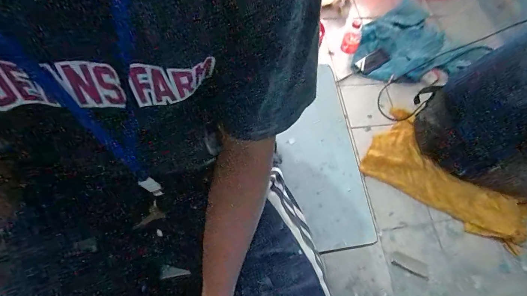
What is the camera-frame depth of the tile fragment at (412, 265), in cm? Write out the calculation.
Edge pixels: (390, 256), (428, 273)
Physical size across the view ≈ 13.3 cm
Size in the image = sqrt((428 - 390)^2 + (273 - 256)^2) = 42 px
Focal length ≈ 270 px
Depth = focal length * physical size / size in the image = 270 * 13.3 / 42 = 85.5 cm
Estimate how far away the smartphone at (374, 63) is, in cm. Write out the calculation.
Edge pixels: (356, 71), (386, 52)
Physical size across the view ≈ 15.6 cm
Size in the image = sqrt((386 - 356)^2 + (71 - 52)^2) = 36 px
Depth = focal length * physical size / size in the image = 270 * 15.6 / 36 = 117.0 cm
